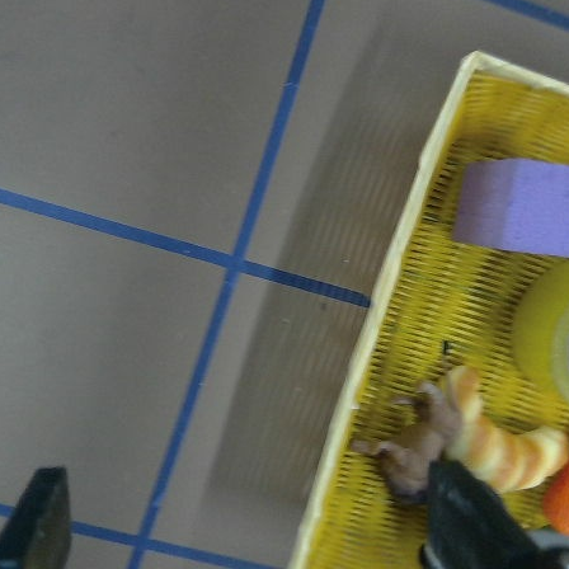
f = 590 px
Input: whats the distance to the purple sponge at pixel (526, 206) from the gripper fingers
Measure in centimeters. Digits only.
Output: 31.1
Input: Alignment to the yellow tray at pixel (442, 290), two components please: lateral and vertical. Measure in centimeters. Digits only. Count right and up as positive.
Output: (17.2, 0.8)
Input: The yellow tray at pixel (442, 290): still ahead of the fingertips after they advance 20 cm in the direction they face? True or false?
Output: True
